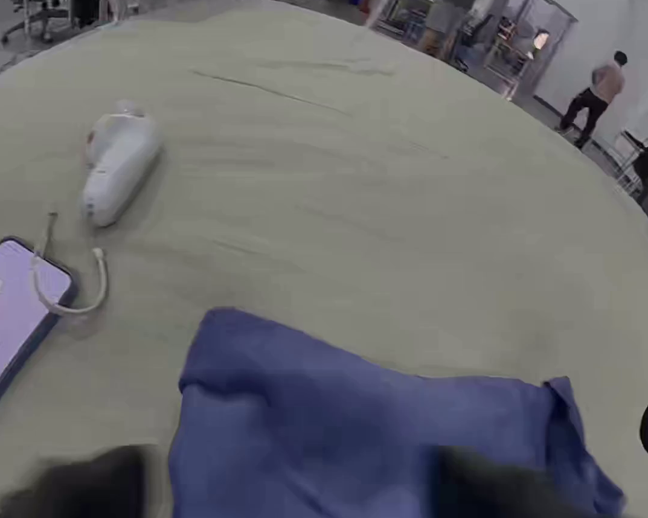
- Please compute the straight-line distance between the surface at (459, 12) and the surface at (274, 139).
- The distance is about 417.1 cm.
- Please compute the straight-line distance between the surface at (447, 104) and the surface at (80, 303).
- The distance is about 74.2 cm.
- Please compute the straight-line distance between the surface at (306, 159) and the surface at (156, 414).
- The distance is about 26.9 cm.
- Compare the depth of the surface at (274, 139) and the surface at (447, 104). Which is farther?
- Probably the surface at (447, 104).
- Say the depth of the surface at (80, 303).
- The camera is 16.8 cm from the surface at (80, 303).
